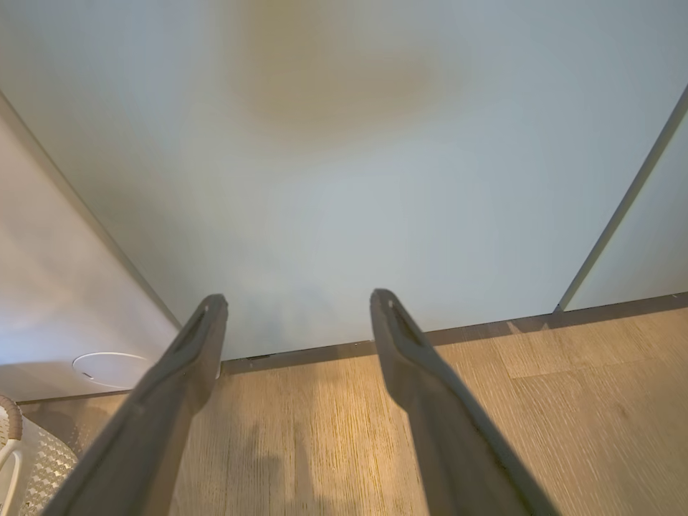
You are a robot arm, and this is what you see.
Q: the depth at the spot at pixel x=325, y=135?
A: 8.7 in.
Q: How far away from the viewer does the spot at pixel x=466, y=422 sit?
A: 2.8 in.
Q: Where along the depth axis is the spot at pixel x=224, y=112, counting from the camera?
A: 7.8 in.
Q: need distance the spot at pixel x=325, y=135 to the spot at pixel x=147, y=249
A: 6.6 in.
